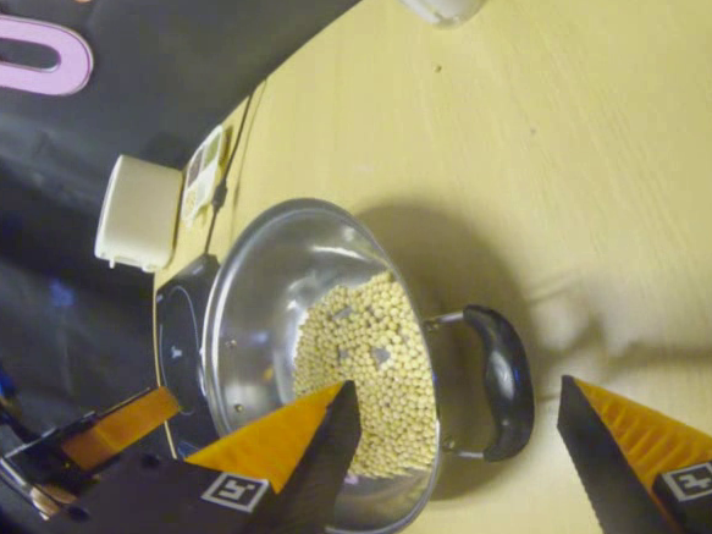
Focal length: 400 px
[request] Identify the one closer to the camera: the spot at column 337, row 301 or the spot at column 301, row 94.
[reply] the spot at column 337, row 301
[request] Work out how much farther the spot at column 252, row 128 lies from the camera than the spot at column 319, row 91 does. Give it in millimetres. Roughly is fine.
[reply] 126 mm
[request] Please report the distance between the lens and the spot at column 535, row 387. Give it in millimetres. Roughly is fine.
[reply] 199 mm
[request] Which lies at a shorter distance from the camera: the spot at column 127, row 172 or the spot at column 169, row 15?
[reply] the spot at column 169, row 15
